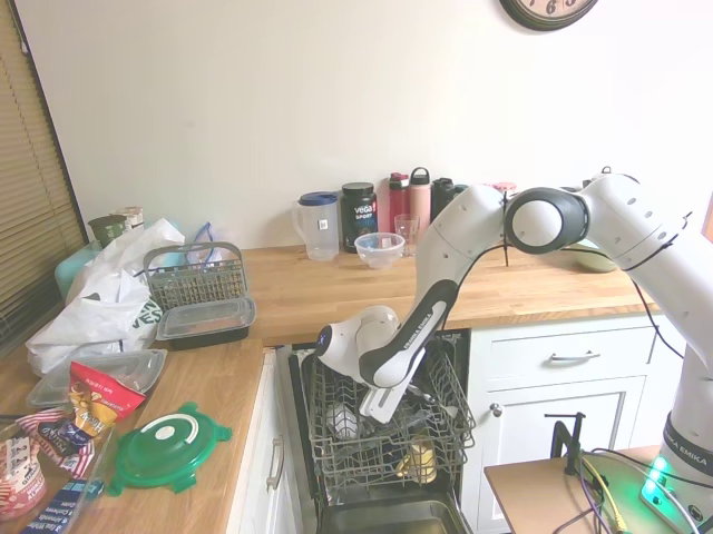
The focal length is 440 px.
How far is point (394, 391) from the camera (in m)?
1.009
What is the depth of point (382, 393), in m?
0.991
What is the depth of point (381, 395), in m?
0.990
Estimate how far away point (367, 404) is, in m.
0.987
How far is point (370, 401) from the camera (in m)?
0.984
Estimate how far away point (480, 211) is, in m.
0.727
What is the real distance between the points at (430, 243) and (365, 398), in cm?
41.2
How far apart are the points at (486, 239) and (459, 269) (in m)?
0.070
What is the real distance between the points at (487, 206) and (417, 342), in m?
0.269
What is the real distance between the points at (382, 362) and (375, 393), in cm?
20.7
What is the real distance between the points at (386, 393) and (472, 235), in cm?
44.7
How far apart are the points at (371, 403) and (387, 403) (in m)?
0.042
